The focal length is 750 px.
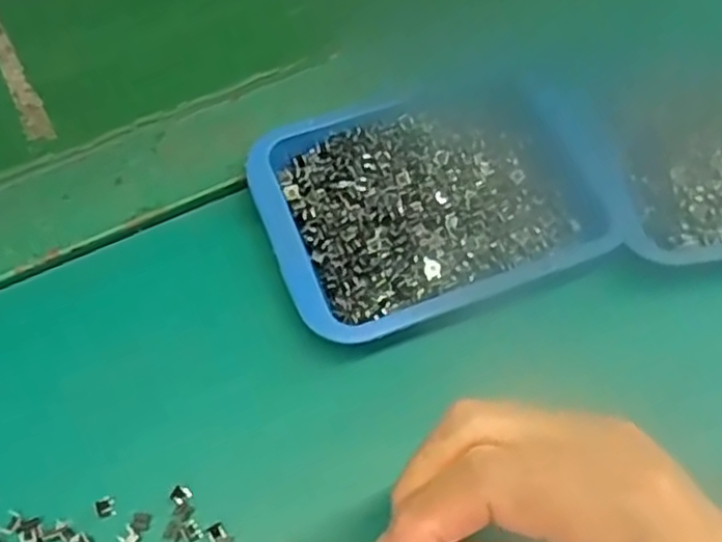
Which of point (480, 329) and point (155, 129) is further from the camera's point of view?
point (155, 129)

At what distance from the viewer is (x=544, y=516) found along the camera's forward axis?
19.3cm

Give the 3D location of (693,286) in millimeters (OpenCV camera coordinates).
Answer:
(148, 7, 336)

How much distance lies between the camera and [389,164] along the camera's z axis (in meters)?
0.365

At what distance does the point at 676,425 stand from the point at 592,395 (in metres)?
0.037

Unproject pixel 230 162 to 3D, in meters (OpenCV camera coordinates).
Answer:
(-0.066, -0.055, 0.380)

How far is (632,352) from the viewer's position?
0.333 metres

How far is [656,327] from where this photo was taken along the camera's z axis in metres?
0.334

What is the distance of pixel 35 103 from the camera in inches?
15.78

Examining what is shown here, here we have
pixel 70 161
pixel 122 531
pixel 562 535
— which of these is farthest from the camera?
pixel 70 161

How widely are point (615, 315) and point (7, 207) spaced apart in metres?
0.289

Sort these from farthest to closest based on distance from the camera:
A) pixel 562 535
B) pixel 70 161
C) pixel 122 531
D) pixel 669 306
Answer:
pixel 70 161 > pixel 669 306 > pixel 122 531 > pixel 562 535

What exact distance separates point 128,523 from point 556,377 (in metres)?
0.189

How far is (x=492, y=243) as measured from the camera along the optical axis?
0.351 metres

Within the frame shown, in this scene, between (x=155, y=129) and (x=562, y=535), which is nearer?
(x=562, y=535)

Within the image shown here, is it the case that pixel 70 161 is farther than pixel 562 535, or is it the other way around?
pixel 70 161

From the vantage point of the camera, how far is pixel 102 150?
38.3 cm

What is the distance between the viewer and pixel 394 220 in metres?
0.344

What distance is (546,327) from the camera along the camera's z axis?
1.106ft

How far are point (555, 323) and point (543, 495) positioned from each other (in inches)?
6.05

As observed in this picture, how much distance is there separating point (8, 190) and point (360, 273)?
0.587ft

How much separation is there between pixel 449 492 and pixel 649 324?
176 millimetres

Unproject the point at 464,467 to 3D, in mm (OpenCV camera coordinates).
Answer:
(27, 52, 198)
